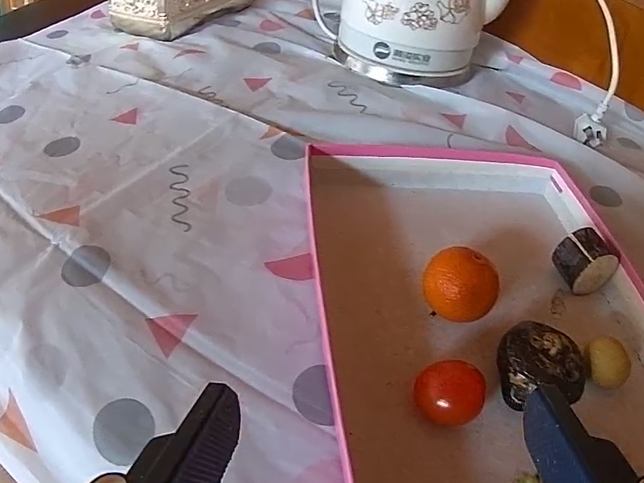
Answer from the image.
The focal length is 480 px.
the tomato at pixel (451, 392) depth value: 189 millimetres
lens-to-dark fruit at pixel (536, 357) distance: 203 millimetres
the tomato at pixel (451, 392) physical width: 30 millimetres
